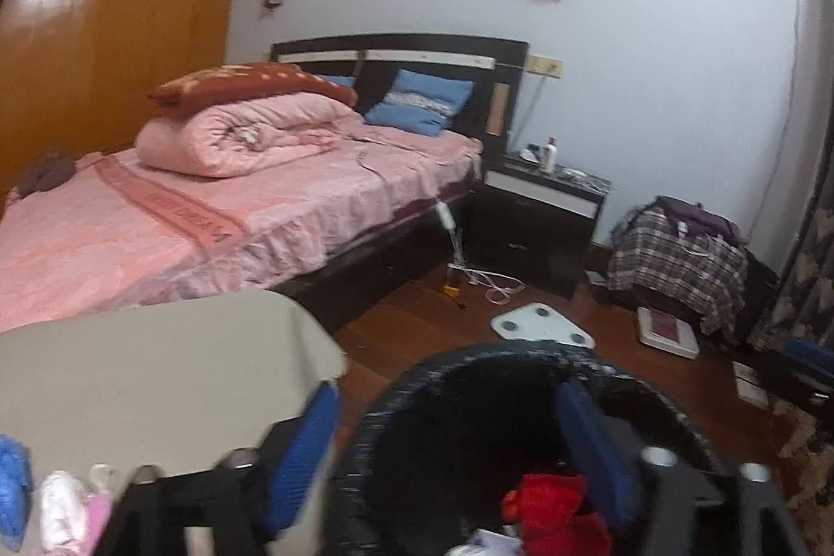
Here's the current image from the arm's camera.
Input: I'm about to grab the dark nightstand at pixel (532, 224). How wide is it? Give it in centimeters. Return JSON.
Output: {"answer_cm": 50.4}
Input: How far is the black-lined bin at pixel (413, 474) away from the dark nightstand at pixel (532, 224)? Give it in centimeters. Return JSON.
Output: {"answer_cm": 126.1}
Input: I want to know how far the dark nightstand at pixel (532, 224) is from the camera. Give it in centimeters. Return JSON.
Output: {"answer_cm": 140.9}
